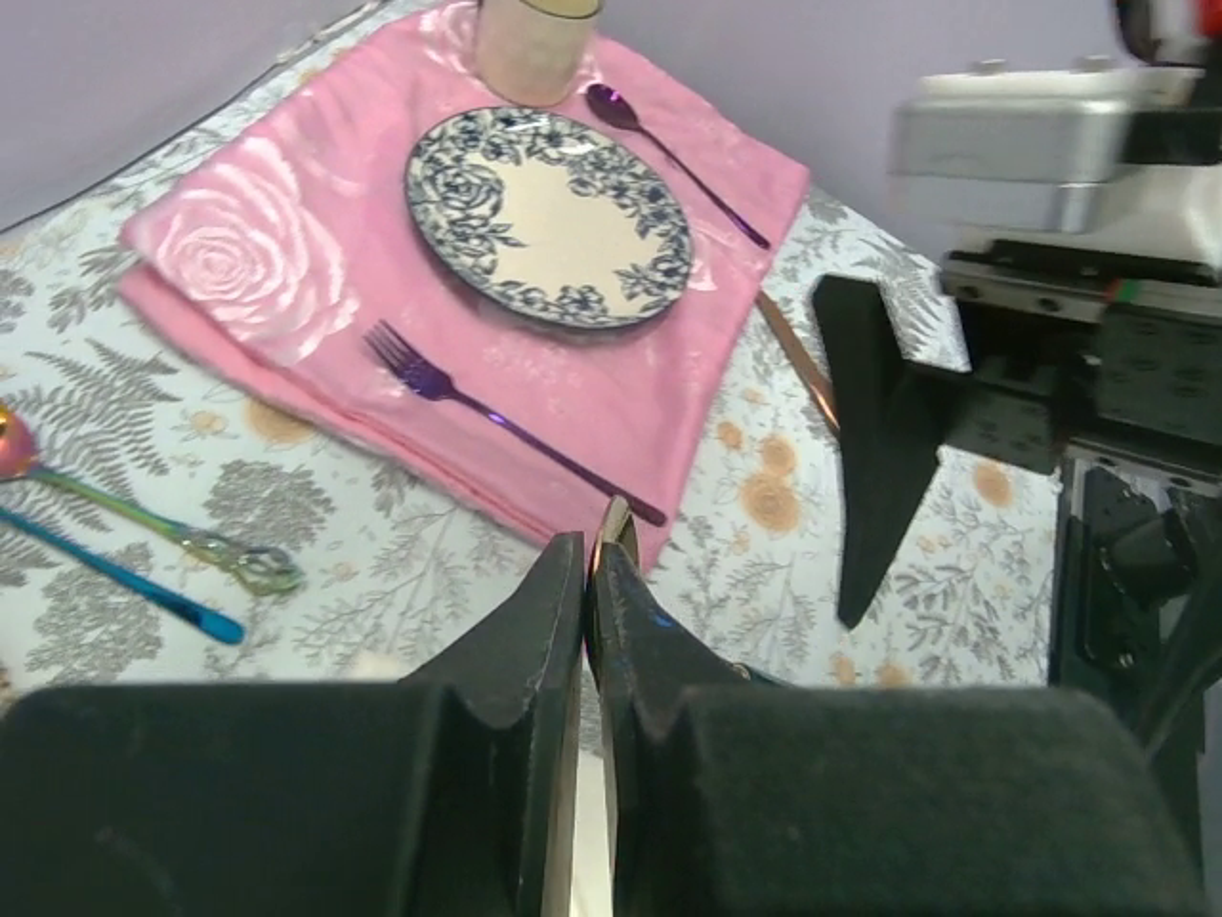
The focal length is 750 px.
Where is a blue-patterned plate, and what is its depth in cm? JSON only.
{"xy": [541, 211], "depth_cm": 56.0}
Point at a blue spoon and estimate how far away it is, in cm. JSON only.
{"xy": [222, 629], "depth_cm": 35.8}
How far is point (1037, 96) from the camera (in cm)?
13.6
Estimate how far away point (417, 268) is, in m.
0.491
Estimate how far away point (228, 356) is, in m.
0.418
